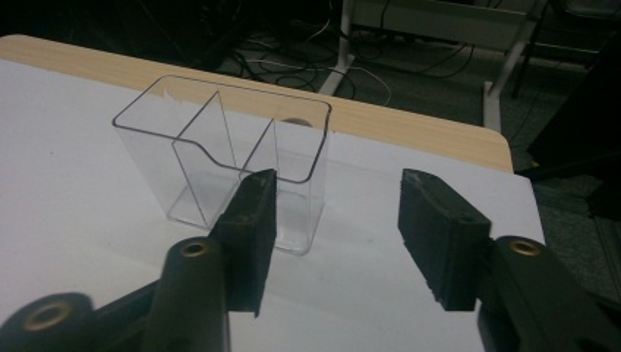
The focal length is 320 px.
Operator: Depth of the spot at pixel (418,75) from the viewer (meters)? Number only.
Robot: 1.633
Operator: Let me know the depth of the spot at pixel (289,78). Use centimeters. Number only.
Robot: 158.5
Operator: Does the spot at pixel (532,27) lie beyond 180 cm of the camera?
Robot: no
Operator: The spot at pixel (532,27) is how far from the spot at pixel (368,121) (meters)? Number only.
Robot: 1.246
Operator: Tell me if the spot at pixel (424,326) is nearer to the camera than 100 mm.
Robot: no
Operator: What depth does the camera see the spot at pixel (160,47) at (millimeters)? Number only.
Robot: 1461
